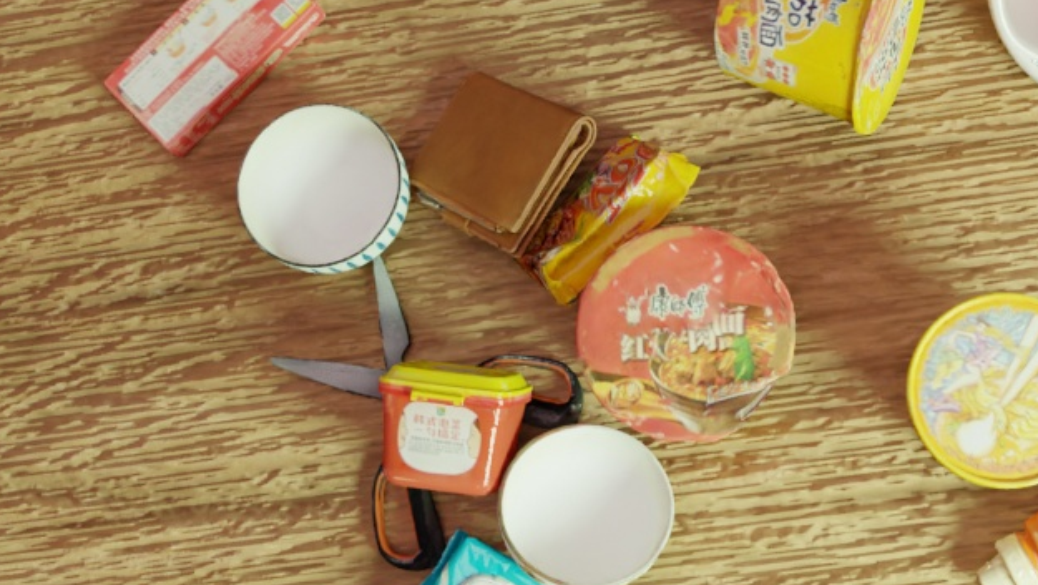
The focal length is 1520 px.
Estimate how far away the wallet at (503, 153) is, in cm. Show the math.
Endpoints: (540, 96), (457, 227)
Actual size ~ 10.6 cm
Size in the image = sqrt((540 - 457)**2 + (227 - 96)**2) = 155 px
Depth = focal length * actual size / size in the image = 1520 * 10.6 / 155 = 103.9 cm
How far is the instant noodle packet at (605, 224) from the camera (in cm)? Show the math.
Endpoints: (680, 153), (549, 293)
Actual size ~ 12.9 cm
Size in the image = sqrt((680 - 549)**2 + (293 - 153)**2) = 192 px
Depth = focal length * actual size / size in the image = 1520 * 12.9 / 192 = 102.1 cm
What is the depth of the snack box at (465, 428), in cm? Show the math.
Endpoints: (380, 396), (532, 396)
Actual size ~ 9.9 cm
Size in the image = 532 - 380 = 152 px
Depth = focal length * actual size / size in the image = 1520 * 9.9 / 152 = 99.0 cm
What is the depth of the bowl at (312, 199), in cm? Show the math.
Endpoints: (236, 188), (410, 189)
Actual size ~ 12.1 cm
Size in the image = sqrt((410 - 236)**2 + (189 - 188)**2) = 174 px
Depth = focal length * actual size / size in the image = 1520 * 12.1 / 174 = 105.7 cm
